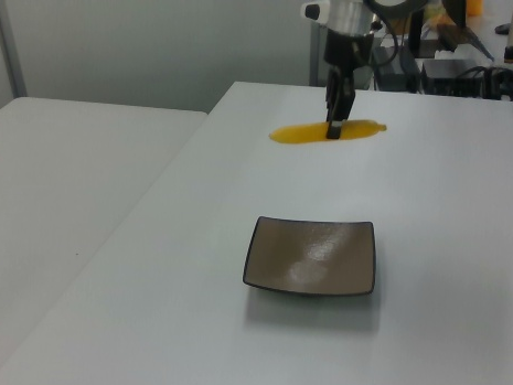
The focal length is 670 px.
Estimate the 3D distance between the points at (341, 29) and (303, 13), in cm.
8.7
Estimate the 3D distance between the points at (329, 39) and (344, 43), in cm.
3.2
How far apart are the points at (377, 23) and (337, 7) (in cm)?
7.0
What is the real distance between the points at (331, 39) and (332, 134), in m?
0.161
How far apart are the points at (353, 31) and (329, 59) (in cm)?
6.3
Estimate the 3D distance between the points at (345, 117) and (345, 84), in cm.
5.7
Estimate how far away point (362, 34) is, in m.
1.071
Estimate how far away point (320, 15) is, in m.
1.089
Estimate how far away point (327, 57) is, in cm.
110.8
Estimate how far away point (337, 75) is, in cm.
113.2
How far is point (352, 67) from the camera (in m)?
1.094
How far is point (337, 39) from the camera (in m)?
1.079
